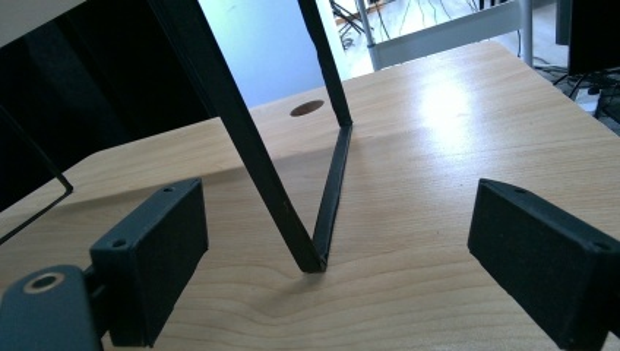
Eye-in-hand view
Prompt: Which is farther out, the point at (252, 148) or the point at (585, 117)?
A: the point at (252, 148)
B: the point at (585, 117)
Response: B

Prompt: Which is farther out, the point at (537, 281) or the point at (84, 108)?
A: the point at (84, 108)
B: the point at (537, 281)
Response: A

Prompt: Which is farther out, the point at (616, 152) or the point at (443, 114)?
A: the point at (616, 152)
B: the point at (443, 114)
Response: B

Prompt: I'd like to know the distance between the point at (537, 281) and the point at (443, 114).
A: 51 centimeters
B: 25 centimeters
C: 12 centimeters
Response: B

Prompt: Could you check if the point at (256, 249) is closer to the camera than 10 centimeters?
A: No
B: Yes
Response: A

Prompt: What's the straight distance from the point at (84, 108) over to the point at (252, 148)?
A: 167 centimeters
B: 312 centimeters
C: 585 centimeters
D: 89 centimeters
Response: A

